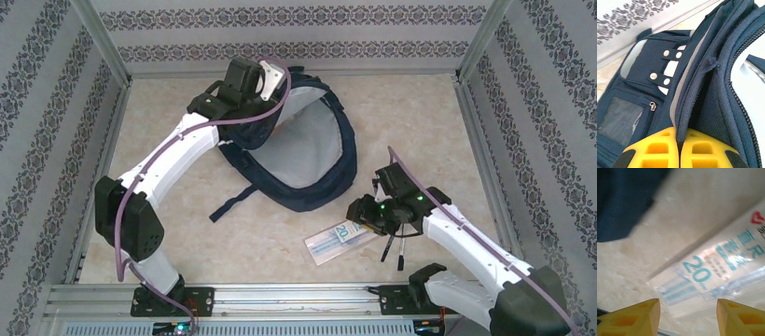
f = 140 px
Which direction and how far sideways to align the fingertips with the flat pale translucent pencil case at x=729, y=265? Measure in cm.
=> 4.4 cm to the right.
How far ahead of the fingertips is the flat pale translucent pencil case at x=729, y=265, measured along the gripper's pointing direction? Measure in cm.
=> 5.7 cm.
